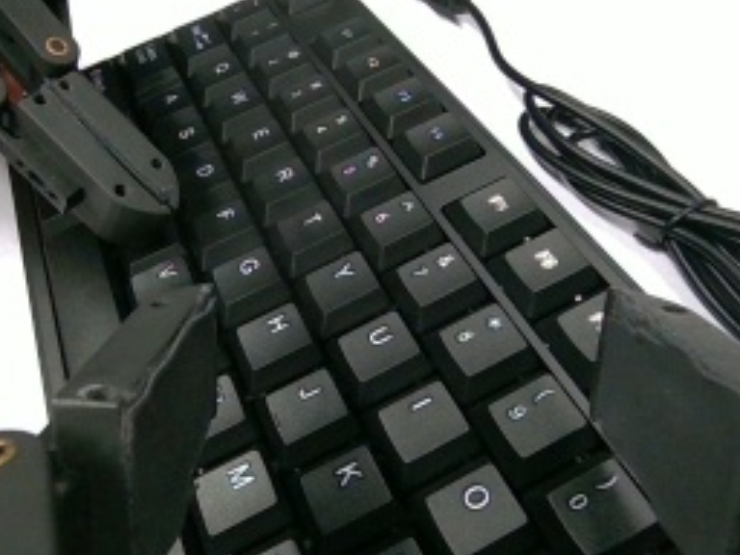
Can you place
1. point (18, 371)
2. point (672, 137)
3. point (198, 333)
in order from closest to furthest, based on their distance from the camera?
1. point (198, 333)
2. point (18, 371)
3. point (672, 137)

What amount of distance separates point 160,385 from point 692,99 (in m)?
0.184

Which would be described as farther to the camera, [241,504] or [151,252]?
[151,252]

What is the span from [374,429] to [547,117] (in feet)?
0.364

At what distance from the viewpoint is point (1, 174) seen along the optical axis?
0.694ft

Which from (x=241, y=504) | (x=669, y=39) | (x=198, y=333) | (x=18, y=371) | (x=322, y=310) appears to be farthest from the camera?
(x=669, y=39)

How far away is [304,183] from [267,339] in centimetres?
4.7

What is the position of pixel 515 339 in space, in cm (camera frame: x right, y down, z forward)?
(3.0, 1.3, 12.9)

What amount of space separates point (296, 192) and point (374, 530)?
0.087 meters

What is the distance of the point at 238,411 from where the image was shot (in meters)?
0.130

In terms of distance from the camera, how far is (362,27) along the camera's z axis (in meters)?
0.199

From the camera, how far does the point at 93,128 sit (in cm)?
14.8

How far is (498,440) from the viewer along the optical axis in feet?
0.392

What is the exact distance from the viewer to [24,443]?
6.3 cm

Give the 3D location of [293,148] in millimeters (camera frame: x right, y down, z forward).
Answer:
(-22, -36, 176)

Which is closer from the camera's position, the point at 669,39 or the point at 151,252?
the point at 151,252

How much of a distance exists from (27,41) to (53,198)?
0.125ft

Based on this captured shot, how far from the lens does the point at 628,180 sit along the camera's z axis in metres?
0.162

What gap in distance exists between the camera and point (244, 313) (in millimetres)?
146

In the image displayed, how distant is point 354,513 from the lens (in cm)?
11.4

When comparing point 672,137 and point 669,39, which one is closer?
point 672,137

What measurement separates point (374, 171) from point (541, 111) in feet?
0.206

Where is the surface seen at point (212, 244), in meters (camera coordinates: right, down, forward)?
(-0.040, -0.008, 0.157)
